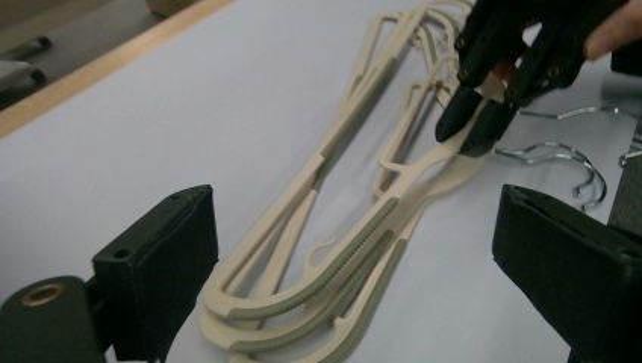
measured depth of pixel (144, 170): 291 mm.
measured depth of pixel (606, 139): 264 mm.
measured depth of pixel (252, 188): 269 mm.
